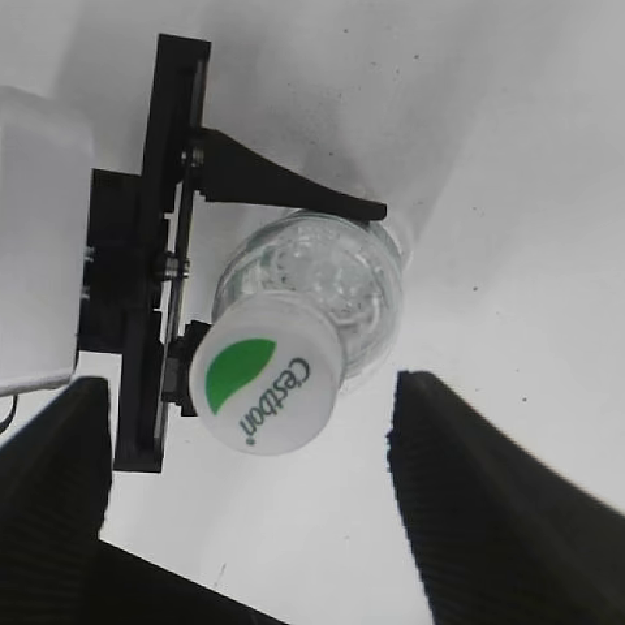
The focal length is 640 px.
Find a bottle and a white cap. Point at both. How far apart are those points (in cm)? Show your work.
Bottle: pixel (306, 305), depth ≈ 14.0 cm
White cap: pixel (266, 371), depth ≈ 13.0 cm
Difference in the image plane ≈ 1.6 cm
Depth difference = 14.0 - 13.0 = 1.0 cm
Straight-line distance = sqrt(difference in the image plane^2 + depth difference^2) = sqrt(1.6^2 + 1.0^2) = 1.9 cm
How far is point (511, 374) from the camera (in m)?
0.29
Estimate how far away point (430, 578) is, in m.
0.10
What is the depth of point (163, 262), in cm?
20.8
